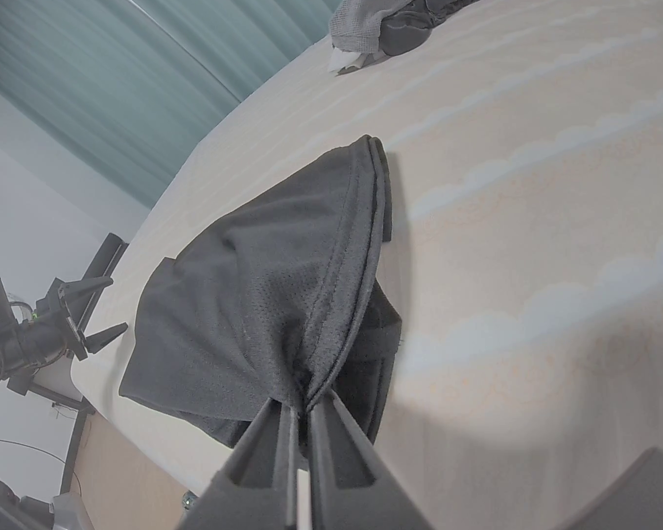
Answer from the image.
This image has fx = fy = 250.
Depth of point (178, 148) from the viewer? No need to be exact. I'd estimate 165 centimeters.
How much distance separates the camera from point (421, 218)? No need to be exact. Somewhere near 13 centimeters.
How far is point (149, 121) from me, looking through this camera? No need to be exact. The depth is 144 centimeters.
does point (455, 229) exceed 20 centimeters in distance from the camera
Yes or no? No
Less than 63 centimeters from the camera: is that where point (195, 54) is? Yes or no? No
